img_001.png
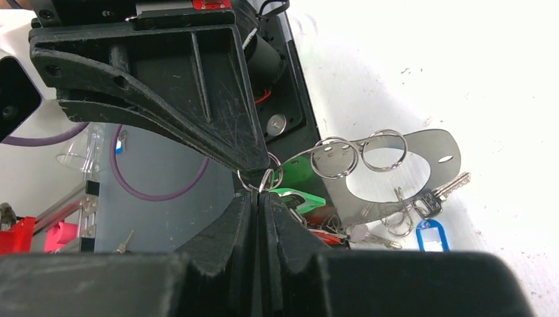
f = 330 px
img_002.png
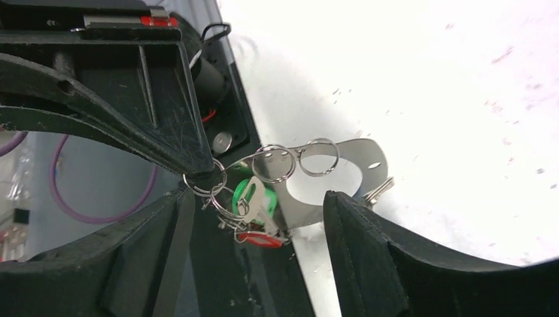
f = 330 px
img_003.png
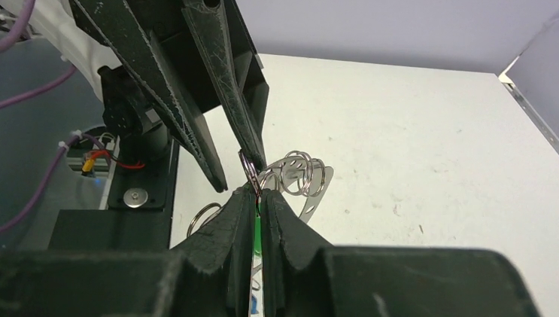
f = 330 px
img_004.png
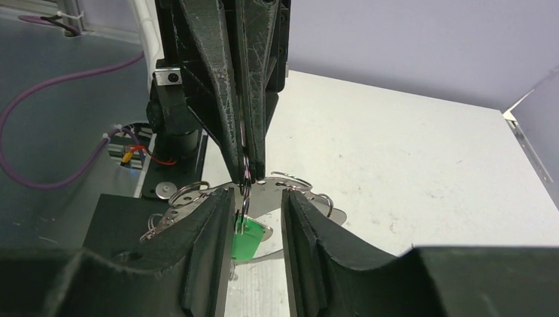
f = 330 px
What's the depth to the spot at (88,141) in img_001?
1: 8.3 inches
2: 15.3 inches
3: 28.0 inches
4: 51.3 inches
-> 3
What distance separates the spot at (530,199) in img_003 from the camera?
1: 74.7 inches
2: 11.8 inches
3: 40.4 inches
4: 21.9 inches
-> 4
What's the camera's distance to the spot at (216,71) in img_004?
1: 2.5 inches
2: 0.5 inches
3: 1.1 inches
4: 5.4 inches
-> 4
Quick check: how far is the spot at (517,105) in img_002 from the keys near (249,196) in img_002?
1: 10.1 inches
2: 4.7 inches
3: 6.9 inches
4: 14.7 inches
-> 1
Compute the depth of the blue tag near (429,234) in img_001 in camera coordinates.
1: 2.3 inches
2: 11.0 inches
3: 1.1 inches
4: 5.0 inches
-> 2
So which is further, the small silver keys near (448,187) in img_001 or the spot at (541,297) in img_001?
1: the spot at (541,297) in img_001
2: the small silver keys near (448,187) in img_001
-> 2
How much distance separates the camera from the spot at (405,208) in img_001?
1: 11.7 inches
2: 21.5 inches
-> 1
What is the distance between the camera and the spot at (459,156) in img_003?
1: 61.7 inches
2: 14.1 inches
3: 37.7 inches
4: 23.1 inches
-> 4
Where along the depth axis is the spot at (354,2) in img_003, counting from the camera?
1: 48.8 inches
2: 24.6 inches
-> 2
